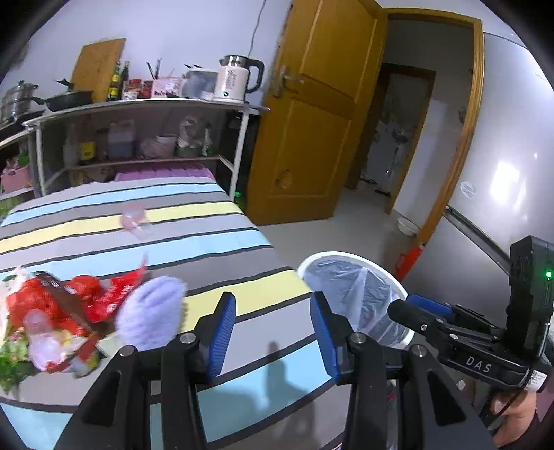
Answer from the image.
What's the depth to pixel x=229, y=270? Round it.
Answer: 26 cm or so.
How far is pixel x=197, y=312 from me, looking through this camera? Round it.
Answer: Somewhere near 20 cm.
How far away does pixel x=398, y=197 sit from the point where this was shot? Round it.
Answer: It's about 227 cm away.
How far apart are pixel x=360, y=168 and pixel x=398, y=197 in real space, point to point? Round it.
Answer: Best guess: 78 cm.
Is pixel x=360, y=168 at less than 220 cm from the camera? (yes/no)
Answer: no
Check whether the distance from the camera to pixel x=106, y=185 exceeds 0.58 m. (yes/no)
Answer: no
